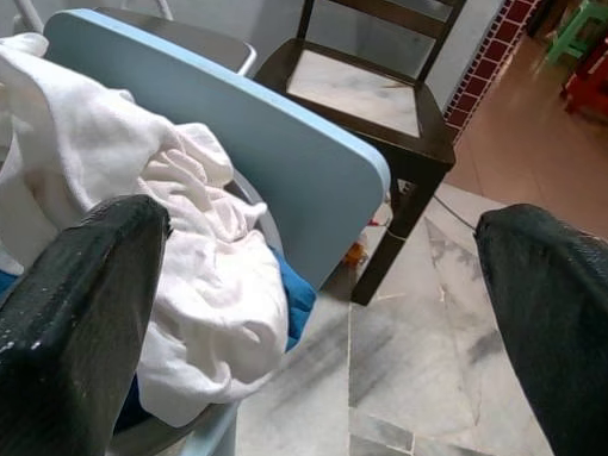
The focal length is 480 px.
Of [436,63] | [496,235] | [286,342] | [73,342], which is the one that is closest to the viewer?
[73,342]

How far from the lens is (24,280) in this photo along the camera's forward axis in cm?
6.5

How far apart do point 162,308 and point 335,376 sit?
79.9cm

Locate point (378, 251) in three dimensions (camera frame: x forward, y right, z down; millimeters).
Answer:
(1040, 159, 51)

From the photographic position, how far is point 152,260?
94 mm

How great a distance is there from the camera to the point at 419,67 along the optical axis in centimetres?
123.3

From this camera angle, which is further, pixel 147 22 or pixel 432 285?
pixel 432 285

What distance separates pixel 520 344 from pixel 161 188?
0.693ft

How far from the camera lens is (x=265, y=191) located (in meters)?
0.450

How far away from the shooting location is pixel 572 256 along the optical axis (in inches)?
2.83

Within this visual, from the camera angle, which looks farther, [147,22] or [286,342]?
[147,22]

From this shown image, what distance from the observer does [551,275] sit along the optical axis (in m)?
0.076

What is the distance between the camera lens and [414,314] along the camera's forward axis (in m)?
1.149

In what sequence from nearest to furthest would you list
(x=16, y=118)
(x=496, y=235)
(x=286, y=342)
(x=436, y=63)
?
(x=496, y=235), (x=16, y=118), (x=286, y=342), (x=436, y=63)

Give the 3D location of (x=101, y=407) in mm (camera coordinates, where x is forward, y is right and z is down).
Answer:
(75, -31, 28)

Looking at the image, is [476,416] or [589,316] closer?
[589,316]

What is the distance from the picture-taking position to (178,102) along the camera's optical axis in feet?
1.455

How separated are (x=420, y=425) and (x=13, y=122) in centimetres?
92.5

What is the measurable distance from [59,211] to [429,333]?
1013 millimetres

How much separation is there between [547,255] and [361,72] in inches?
42.23

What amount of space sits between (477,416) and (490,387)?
8.7 cm

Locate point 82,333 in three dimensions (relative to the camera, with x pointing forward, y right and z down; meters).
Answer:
(0.064, -0.029, 0.014)

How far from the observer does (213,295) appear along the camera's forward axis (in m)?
0.247
